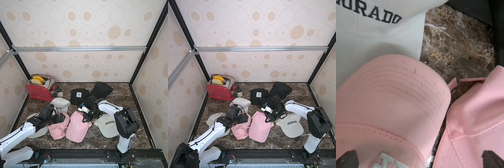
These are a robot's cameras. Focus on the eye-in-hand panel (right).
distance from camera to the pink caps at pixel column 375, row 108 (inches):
4.6
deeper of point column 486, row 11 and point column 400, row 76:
point column 486, row 11
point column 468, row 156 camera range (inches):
7.0
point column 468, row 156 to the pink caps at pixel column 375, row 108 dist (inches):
5.6
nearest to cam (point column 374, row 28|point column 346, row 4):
point column 346, row 4
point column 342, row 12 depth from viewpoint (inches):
4.7
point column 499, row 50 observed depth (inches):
10.1
